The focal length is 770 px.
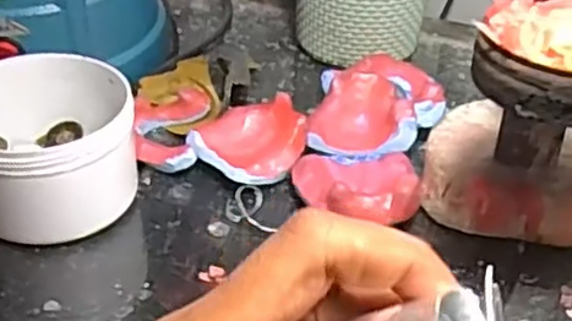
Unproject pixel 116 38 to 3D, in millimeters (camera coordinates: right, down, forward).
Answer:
(-103, -74, 476)

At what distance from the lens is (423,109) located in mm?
467

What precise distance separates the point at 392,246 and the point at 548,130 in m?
0.23

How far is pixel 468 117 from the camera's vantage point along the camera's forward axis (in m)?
0.44

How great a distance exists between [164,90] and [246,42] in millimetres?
115

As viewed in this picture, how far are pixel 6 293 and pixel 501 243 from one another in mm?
252

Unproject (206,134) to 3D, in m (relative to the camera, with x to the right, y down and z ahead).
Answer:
(-0.047, -0.015, 0.455)

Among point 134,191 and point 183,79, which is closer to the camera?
point 134,191

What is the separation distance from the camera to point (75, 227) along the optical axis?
0.39 m

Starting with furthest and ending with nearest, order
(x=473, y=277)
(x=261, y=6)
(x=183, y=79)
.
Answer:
1. (x=261, y=6)
2. (x=183, y=79)
3. (x=473, y=277)

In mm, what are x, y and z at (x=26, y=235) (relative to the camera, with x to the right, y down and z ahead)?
(-130, 38, 385)

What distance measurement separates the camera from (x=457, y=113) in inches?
17.35

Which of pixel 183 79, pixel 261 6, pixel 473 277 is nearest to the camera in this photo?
pixel 473 277

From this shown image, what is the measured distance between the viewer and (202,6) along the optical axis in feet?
2.03

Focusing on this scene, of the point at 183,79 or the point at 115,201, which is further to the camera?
the point at 183,79

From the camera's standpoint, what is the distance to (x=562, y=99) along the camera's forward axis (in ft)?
0.92

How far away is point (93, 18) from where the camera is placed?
1.494ft

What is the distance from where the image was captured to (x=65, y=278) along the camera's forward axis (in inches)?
14.77

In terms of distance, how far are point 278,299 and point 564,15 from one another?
18.8cm

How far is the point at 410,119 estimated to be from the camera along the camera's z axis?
453 millimetres

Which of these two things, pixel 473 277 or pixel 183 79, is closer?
pixel 473 277

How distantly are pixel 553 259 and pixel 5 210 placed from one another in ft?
0.91
